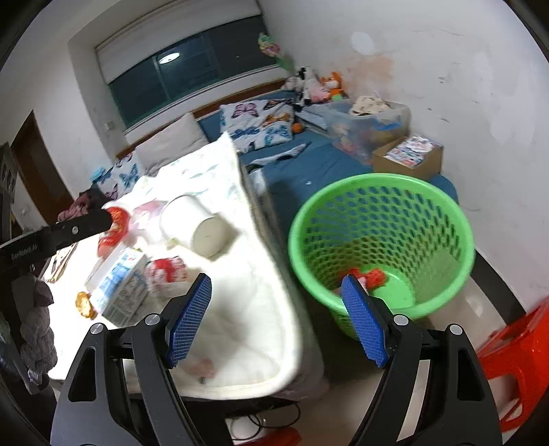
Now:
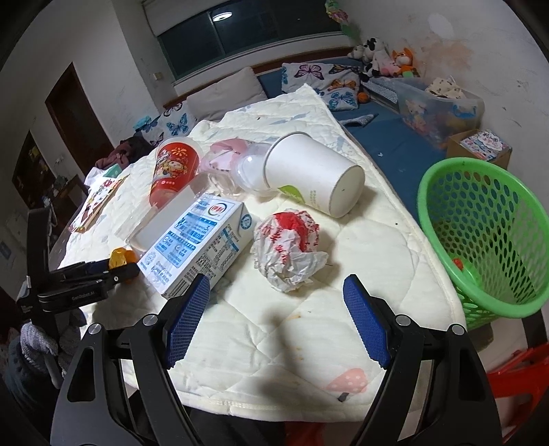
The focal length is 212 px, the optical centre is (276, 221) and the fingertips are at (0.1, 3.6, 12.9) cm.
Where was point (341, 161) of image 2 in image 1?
[202, 215]
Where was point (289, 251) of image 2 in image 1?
[159, 282]
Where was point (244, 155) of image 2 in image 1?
[154, 215]
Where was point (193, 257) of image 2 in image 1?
[117, 292]
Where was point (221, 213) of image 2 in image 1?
[133, 262]
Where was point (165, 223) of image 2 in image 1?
[105, 270]
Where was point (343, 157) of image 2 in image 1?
[204, 213]
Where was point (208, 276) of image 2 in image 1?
[129, 304]
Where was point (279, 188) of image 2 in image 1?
[172, 240]
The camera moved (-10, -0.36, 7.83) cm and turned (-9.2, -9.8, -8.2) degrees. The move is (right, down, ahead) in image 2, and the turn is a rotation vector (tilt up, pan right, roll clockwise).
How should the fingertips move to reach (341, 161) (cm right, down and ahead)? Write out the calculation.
Same point in image 1: (202, 215)
Lens distortion: too large to triangulate
Estimated depth ≈ 16.9 cm
Right of the camera ≈ 5.5 cm
Down from the camera ≈ -5.1 cm
Offset = (right, down, depth) − fingertips = (5.5, -5.1, 16.9) − (0.1, 3.6, 12.9) = (5.4, -8.7, 4.0) cm
If I closed now, would that point be between the fingertips? no
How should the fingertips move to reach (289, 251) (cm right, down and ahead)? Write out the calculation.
Same point in image 1: (159, 282)
Lens distortion: too large to triangulate
Estimated depth ≈ 13.3 cm
Right of the camera = (x − centre x) × depth / focal length = (289 − 276) × 13.3 / 212 = 0.8 cm
Down from the camera = (y − centre y) × depth / focal length = (251 − 221) × 13.3 / 212 = 1.9 cm
Offset = (right, down, depth) − fingertips = (0.8, 1.9, 13.3) − (0.1, 3.6, 12.9) = (0.7, -1.7, 0.4) cm
If I closed now, would that point be between the fingertips? maybe
